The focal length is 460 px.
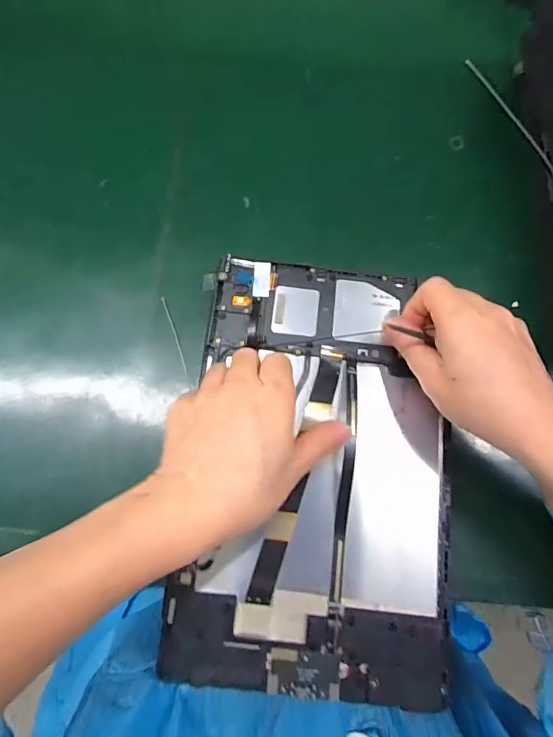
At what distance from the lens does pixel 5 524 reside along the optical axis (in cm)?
27.1

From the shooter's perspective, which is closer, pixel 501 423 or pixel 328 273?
pixel 501 423

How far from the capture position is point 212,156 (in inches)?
14.26

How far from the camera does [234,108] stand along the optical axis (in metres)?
0.367

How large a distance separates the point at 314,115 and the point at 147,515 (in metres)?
0.333

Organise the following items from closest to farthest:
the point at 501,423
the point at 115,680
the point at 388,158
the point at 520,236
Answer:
the point at 501,423 → the point at 115,680 → the point at 520,236 → the point at 388,158

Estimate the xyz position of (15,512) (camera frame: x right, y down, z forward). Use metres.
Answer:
(-0.155, 0.086, 0.272)

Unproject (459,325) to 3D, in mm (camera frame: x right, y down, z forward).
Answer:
(91, -21, 226)

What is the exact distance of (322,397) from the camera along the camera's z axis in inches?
10.67

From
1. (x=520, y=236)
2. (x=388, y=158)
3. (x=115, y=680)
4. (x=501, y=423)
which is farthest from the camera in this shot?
(x=388, y=158)

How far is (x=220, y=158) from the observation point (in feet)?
1.196

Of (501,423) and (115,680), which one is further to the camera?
(115,680)

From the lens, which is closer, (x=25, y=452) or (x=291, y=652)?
(x=291, y=652)

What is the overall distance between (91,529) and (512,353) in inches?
8.05

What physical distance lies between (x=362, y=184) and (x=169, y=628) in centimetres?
34.5

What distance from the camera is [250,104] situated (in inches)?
14.44

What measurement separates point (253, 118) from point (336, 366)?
0.227 metres

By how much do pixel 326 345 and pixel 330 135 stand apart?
0.655 ft

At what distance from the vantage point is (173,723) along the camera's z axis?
22.9cm

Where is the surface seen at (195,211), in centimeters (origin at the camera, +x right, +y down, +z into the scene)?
(-6.4, -12.3, 35.7)

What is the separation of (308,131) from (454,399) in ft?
0.860

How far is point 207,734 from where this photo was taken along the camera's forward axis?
0.762ft

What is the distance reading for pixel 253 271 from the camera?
0.956ft
